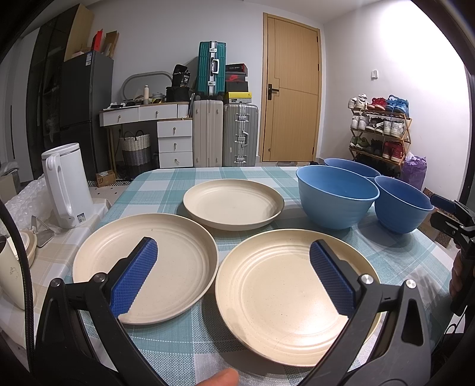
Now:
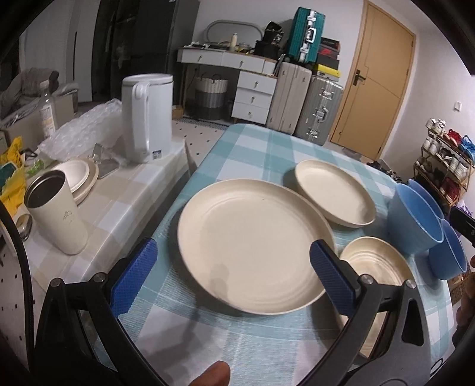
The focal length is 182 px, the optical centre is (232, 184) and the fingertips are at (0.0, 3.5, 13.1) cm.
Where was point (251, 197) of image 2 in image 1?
[141, 230]
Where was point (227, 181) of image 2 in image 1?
[114, 222]
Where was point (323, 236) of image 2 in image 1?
[209, 247]
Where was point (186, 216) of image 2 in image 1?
[80, 255]
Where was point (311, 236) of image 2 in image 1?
[199, 251]
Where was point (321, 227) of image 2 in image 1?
[206, 239]
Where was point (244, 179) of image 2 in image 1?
[130, 216]
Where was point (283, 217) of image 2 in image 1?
[170, 240]
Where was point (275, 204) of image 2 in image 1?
[163, 231]
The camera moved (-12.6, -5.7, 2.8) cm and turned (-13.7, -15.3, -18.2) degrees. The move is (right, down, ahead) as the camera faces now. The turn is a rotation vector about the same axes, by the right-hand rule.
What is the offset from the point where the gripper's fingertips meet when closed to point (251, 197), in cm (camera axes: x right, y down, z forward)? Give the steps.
Match in image 1: (141, 230)
Lens distortion: too large to triangulate
Estimated depth: about 31.9 cm
Right of the camera: about 3.5 cm
Down from the camera: about 2.2 cm
Offset = (right, down, depth) - fingertips = (3.5, 2.2, 31.9) - (0.0, 3.5, 13.1) = (3.5, -1.3, 18.8) cm
Is that point where the fingertips would close? no
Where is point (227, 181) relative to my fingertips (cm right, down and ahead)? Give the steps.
Match in image 1: (114, 222)
Lens distortion: too large to triangulate
Estimated depth: about 30.4 cm
Right of the camera = (x - centre x) * depth / focal length = (227 - 232) * 30.4 / 182 = -0.8 cm
Down from the camera = (y - centre y) * depth / focal length = (181 - 184) * 30.4 / 182 = -0.5 cm
Offset = (right, down, depth) - fingertips = (-0.8, -0.5, 30.4) - (0.0, 3.5, 13.1) = (-0.8, -4.0, 17.3) cm
Is that point where the fingertips would close? no
